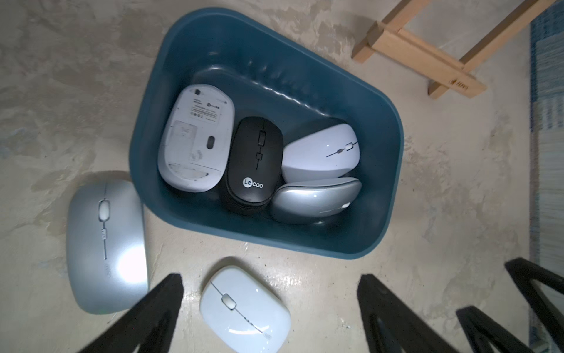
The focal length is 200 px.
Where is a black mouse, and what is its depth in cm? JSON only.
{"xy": [255, 158], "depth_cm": 19.7}
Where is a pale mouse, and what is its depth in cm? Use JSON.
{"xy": [321, 153], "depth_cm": 22.4}
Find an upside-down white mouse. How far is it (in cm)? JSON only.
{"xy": [195, 137], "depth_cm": 17.4}
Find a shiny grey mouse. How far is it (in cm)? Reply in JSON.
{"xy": [315, 198], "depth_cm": 21.2}
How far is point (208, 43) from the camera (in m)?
0.178
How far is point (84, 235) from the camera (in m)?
0.158
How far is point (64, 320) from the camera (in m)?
0.168
